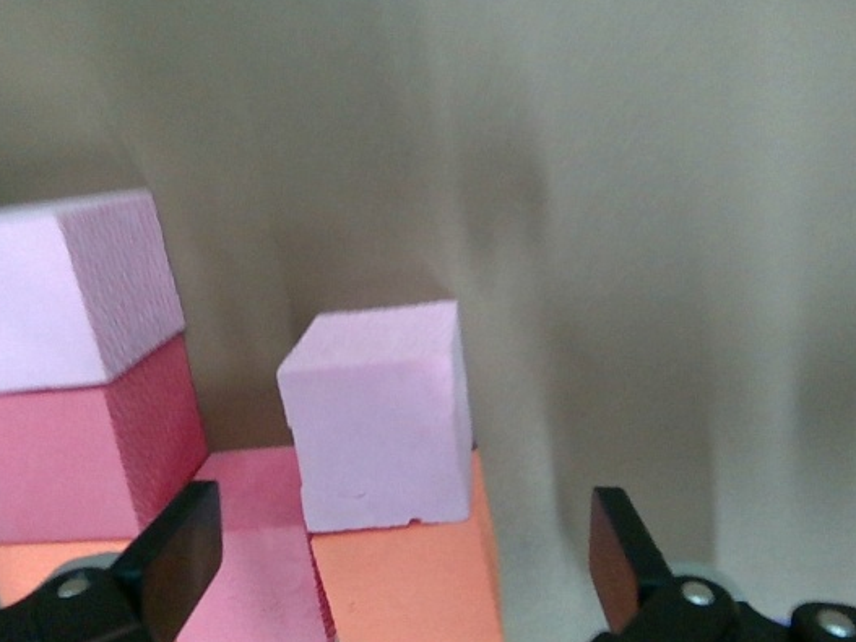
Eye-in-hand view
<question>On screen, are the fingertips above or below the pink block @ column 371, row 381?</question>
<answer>Below.</answer>
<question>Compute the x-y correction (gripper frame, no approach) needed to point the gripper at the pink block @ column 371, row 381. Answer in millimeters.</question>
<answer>Left: 14mm, up: 26mm.</answer>
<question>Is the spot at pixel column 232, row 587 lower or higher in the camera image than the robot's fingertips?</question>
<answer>Lower.</answer>
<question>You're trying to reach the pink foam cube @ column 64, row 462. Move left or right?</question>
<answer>Left.</answer>
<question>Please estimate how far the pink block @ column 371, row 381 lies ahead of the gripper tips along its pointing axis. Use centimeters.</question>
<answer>Approx. 4cm.</answer>
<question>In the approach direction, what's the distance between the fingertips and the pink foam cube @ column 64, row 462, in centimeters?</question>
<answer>Approx. 5cm.</answer>
